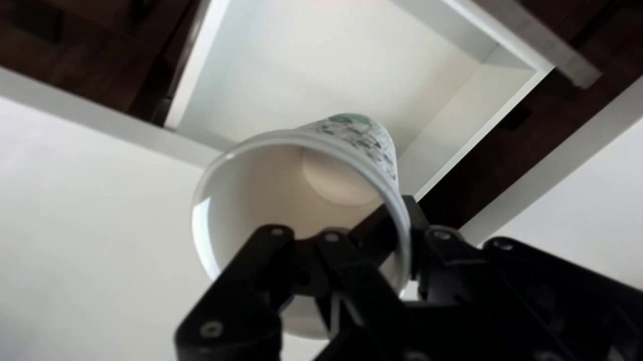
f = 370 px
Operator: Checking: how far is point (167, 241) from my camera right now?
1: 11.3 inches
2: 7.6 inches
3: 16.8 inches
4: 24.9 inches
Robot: 3
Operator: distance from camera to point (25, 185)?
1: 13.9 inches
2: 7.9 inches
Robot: 1
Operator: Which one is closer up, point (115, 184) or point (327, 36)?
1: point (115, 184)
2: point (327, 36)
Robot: 1
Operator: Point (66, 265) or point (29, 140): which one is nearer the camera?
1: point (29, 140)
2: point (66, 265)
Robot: 1
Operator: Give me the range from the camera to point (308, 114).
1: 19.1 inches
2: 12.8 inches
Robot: 1
